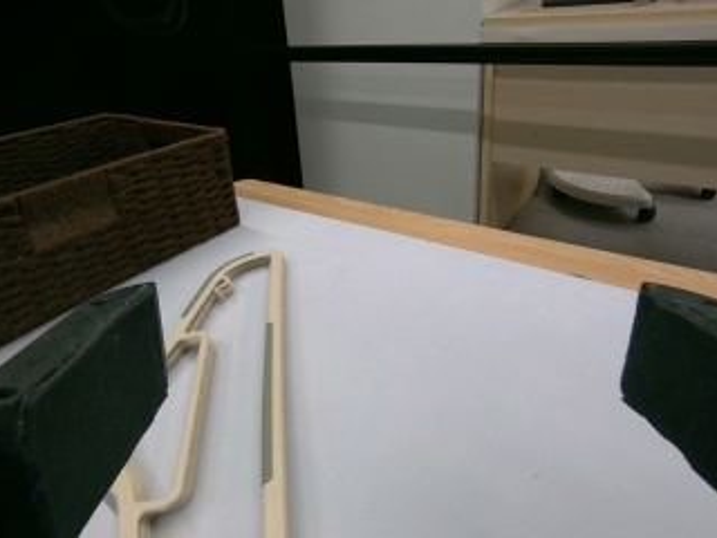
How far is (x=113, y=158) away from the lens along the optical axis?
0.696 m

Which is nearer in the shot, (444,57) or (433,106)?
(444,57)

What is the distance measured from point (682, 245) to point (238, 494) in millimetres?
1740

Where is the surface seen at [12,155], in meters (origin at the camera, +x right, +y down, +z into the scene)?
(-0.437, -0.143, 0.600)

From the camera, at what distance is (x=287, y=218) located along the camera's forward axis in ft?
1.985

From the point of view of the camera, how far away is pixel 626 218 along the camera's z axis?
1783 mm

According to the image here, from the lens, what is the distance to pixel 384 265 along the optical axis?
0.486 m

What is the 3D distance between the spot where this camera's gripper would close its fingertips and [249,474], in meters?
0.223

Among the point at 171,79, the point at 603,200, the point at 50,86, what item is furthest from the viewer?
the point at 603,200

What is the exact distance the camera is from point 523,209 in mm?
1920

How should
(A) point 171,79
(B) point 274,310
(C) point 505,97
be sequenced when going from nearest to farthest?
(B) point 274,310 < (A) point 171,79 < (C) point 505,97

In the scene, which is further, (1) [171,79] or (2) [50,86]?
(1) [171,79]

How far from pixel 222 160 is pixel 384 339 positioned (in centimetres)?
30.0

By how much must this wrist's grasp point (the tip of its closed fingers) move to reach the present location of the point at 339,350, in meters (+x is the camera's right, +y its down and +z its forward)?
(-0.021, 0.056, 0.269)

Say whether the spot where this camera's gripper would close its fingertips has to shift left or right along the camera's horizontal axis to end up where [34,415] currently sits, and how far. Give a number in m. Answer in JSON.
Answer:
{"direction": "left", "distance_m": 0.046}

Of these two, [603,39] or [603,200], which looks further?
[603,200]

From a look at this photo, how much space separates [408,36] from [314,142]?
573 mm

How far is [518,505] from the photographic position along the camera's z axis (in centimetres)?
25.9

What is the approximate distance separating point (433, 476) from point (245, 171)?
121.4cm

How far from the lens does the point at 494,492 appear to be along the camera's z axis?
267 mm

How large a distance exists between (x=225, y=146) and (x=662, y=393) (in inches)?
20.89

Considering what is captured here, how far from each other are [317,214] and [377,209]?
80mm

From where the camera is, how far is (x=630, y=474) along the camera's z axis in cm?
27.0

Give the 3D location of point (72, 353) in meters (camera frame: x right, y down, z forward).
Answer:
(-0.041, 0.012, 0.068)

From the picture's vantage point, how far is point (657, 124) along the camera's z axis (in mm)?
1252

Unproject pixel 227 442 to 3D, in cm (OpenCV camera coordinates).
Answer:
(-8.5, 11.2, 31.1)

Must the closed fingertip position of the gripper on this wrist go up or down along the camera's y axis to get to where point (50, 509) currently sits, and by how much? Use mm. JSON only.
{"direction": "down", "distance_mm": 22}
